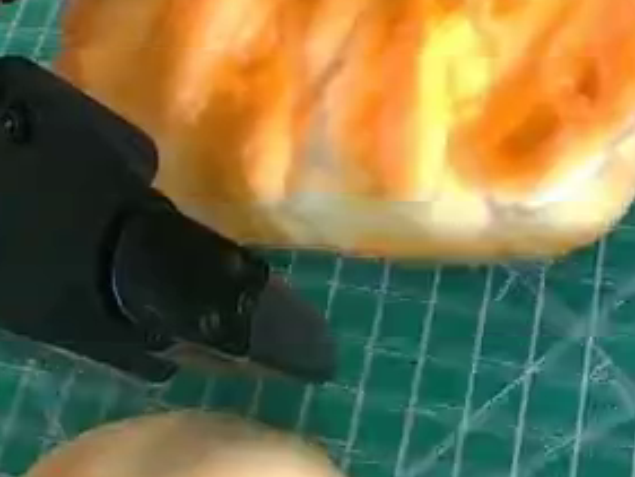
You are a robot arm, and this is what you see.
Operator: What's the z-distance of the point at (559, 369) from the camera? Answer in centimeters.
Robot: about 15.9cm
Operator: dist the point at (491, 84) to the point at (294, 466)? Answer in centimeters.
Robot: about 6.5cm
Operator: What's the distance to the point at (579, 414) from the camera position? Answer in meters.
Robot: about 0.156m
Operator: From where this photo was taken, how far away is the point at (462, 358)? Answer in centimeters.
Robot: about 16.4cm
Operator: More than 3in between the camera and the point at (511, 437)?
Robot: yep
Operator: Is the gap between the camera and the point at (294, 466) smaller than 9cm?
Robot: nope
